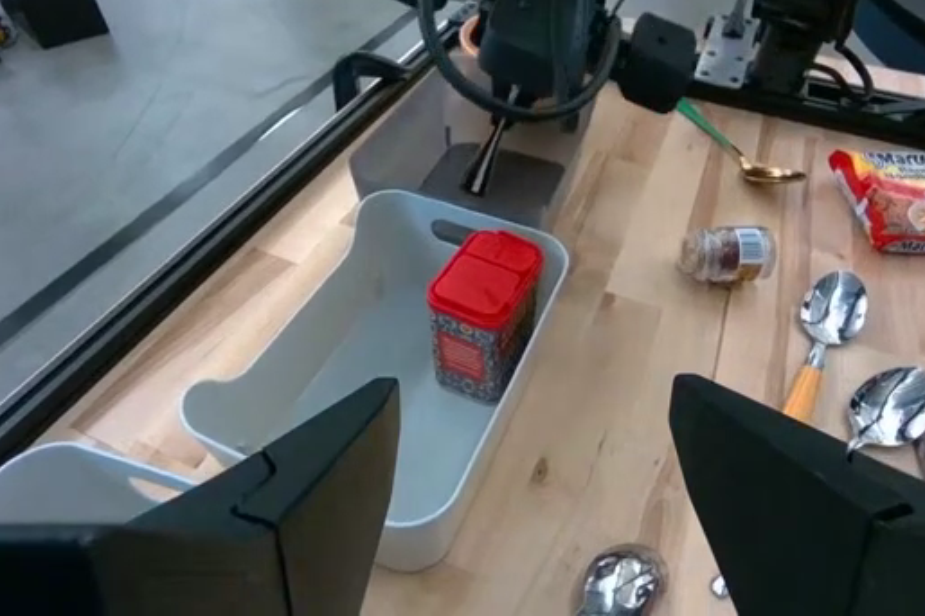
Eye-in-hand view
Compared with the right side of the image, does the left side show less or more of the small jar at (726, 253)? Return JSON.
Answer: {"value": "less"}
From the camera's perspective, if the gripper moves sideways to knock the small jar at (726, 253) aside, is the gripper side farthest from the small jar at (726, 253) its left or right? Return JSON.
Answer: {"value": "left"}
